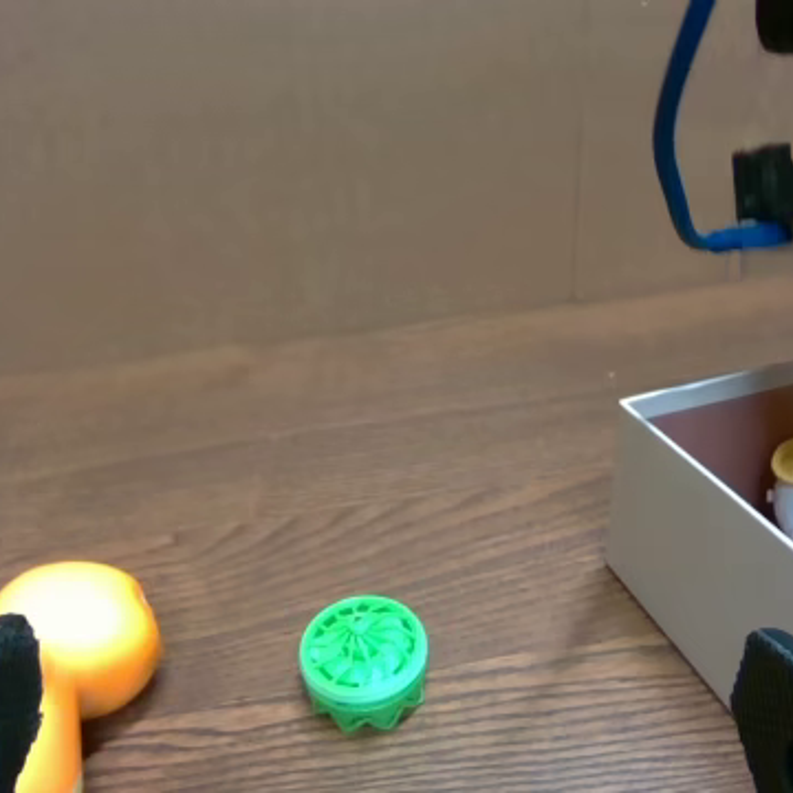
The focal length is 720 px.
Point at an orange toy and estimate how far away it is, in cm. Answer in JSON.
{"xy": [78, 598], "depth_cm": 27.1}
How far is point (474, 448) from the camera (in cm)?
44.0
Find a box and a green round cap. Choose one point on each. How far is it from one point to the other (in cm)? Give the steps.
Box: at (710, 565), depth ≈ 26.4 cm
Green round cap: at (362, 639), depth ≈ 28.4 cm
Offset in the image plane ≈ 13.4 cm
Depth offset = 28.4 − 26.4 = 2.0 cm
Straight-line distance = √(offset in the image plane² + depth offset²) = √(13.4² + 2.0²) = 13.5 cm
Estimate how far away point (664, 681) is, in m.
0.284
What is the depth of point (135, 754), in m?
0.274
